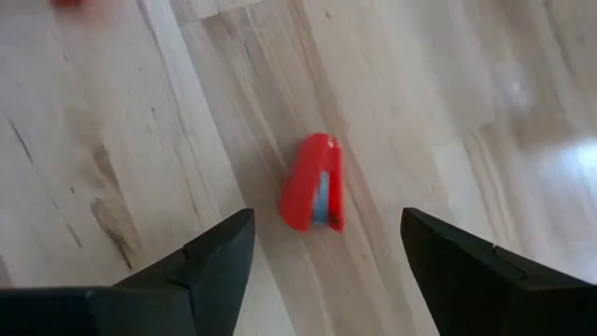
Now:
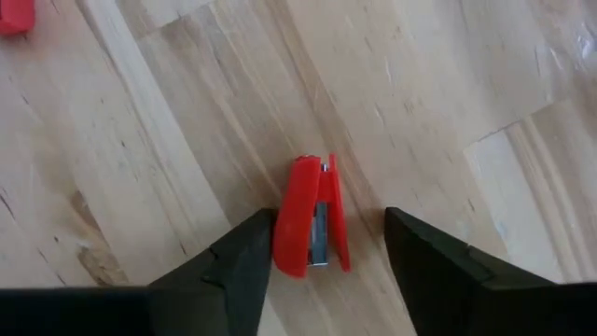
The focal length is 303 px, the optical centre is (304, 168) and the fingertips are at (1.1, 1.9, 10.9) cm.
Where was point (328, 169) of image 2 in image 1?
[333, 146]
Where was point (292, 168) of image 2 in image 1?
[301, 143]
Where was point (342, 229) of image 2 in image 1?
[340, 195]
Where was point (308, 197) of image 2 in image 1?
[316, 166]
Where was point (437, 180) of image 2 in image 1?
[410, 169]
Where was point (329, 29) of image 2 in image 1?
[338, 42]
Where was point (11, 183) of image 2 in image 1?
[34, 131]
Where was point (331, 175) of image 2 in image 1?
[336, 151]
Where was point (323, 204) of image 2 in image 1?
[327, 173]
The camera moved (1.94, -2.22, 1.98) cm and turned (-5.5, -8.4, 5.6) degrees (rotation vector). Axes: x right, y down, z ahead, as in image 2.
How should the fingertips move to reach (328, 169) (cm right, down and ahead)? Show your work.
In image 1: (333, 146)
Lens distortion: small
With the camera's turn undone = (333, 146) rotated by (5.5, 8.4, -5.6) degrees = (376, 110)
Disparity in y = 110 - 169 = -59 px
Pixels from centre = 110 - 168 = -58 px
Depth = (focal length * move down - pixels from centre * move ahead) / disparity = (303 * (-2.22) - (-58) * 1.98) / (-59) = (-672.66 - (-114.84)) / (-59) = -557.82 / (-59) = 9.5 cm
Right of the camera = (x - centre x) * depth / focal length = (328 - 304) * 9.5 / 303 = 0.8 cm
Down from the camera = (y - centre y) * depth / focal length = (169 - 168) * 9.5 / 303 = 0.0 cm
Offset = (right, down, depth) - fingertips = (0.8, 0.0, 9.5) - (1.1, 1.9, 10.9) = (-0.3, -1.9, -1.4) cm
Between the fingers? no
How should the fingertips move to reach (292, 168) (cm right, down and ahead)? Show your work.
In image 1: (301, 143)
Lens distortion: small
With the camera's turn undone = (301, 143) rotated by (5.5, 8.4, -5.6) degrees = (342, 111)
Disparity in y = 111 - 168 = -57 px
Pixels from centre = 111 - 168 = -57 px
Depth = (focal length * move down - pixels from centre * move ahead) / disparity = (303 * (-2.22) - (-57) * 1.98) / (-57) = (-672.66 - (-112.86)) / (-57) = -559.8 / (-57) = 9.8 cm
Right of the camera = (x - centre x) * depth / focal length = (292 - 304) * 9.8 / 303 = -0.4 cm
Down from the camera = (y - centre y) * depth / focal length = (168 - 168) * 9.8 / 303 = 0.0 cm
Offset = (right, down, depth) - fingertips = (-0.4, 0.0, 9.8) - (1.1, 1.9, 10.9) = (-1.5, -1.9, -1.1) cm
Between the fingers? no
